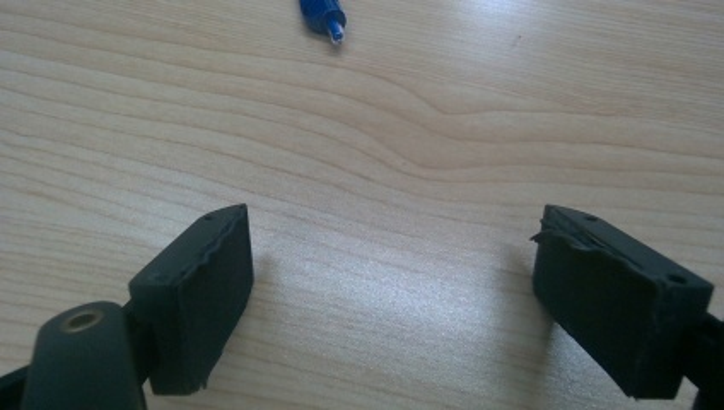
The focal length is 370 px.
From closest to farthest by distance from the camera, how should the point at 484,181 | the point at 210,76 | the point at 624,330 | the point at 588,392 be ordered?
1. the point at 624,330
2. the point at 588,392
3. the point at 484,181
4. the point at 210,76

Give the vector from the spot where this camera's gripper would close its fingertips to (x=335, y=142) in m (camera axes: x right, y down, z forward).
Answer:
(-0.018, -0.028, 0.015)

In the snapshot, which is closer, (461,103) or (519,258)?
(519,258)

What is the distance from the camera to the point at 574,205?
0.116 meters

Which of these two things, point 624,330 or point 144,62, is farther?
point 144,62

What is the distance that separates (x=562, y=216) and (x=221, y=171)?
10.1 cm

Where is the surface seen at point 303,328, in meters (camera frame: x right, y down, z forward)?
(-0.016, 0.034, 0.100)

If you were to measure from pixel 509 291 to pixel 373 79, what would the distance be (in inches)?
3.51

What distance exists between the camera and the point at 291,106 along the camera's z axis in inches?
5.33

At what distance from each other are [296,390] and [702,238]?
0.126m

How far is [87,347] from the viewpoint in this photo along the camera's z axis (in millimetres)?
52

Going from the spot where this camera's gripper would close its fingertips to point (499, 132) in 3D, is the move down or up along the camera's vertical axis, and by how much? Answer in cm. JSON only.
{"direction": "up", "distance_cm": 3.2}

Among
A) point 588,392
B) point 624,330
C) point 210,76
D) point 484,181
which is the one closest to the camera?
point 624,330

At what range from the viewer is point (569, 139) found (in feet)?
0.419

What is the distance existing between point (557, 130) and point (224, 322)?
12.1 cm

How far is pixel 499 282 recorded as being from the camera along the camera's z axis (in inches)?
4.15

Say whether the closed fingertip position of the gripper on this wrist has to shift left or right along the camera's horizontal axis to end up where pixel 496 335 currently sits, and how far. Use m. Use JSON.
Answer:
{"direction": "right", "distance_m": 0.027}

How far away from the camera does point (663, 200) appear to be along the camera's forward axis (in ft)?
0.384

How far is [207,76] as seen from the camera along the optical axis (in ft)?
0.469

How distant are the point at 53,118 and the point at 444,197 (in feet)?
0.464

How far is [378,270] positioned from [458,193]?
0.119 ft

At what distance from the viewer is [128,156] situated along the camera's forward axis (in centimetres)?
12.6

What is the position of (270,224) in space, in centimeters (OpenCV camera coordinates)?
(-2.8, 0.6, 11.4)

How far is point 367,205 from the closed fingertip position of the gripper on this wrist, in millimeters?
10

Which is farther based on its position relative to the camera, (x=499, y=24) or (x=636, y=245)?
(x=499, y=24)

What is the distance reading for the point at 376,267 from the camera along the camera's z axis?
10.8 centimetres

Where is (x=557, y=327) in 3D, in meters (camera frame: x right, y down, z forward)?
(0.053, 0.033, 0.100)
